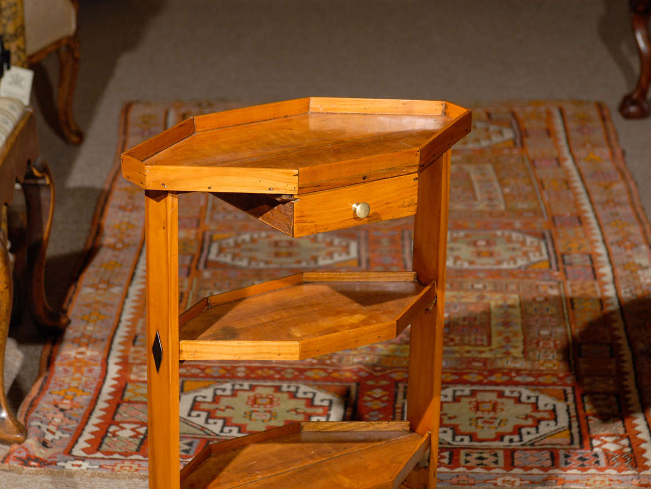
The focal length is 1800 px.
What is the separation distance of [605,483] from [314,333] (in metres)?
1.39

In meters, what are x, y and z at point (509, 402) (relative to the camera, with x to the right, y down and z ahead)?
(0.49, 0.42, 4.82)

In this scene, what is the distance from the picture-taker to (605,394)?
487 centimetres

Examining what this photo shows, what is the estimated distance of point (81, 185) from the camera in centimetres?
723

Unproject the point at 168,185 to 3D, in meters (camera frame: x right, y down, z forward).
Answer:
(-0.24, -0.09, 2.70)

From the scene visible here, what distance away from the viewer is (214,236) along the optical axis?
651 cm

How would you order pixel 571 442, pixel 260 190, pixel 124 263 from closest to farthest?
pixel 260 190, pixel 571 442, pixel 124 263

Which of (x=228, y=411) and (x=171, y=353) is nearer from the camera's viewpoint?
(x=171, y=353)

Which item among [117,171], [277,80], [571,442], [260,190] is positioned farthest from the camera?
[277,80]

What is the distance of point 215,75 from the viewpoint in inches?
379

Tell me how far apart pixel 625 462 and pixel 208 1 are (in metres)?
8.24

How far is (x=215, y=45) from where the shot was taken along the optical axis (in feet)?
34.8

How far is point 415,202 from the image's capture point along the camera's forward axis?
293 cm

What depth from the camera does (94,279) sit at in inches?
235

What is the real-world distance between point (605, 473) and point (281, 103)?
1471 mm

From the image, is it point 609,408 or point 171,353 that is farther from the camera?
point 609,408

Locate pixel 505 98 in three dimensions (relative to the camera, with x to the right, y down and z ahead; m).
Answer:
(0.89, -0.72, 8.86)

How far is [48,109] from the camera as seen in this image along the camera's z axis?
8672 millimetres

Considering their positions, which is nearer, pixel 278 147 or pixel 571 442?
pixel 278 147

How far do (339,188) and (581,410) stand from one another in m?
2.14

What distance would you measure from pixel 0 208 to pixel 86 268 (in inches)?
66.7

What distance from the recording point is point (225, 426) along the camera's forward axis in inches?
183

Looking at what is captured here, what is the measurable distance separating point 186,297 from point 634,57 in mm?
4945
